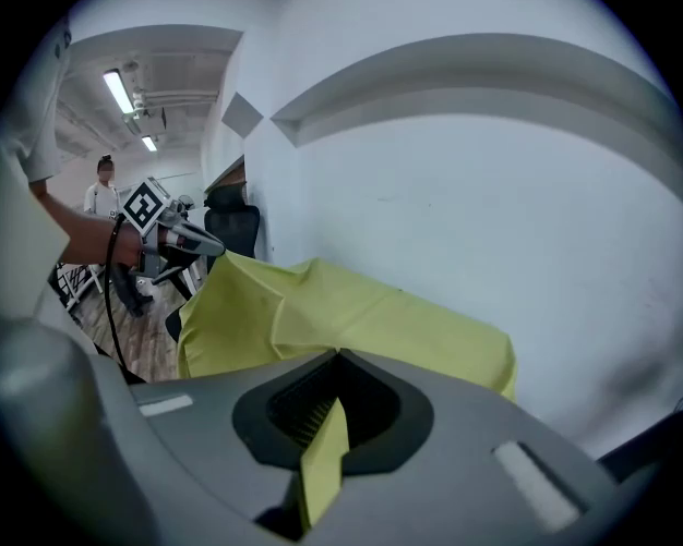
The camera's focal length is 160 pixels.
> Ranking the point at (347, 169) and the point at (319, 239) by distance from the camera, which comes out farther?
the point at (319, 239)
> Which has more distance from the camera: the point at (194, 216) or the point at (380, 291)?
the point at (194, 216)
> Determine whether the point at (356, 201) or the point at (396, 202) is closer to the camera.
the point at (396, 202)
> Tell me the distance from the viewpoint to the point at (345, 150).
roughly 592 mm
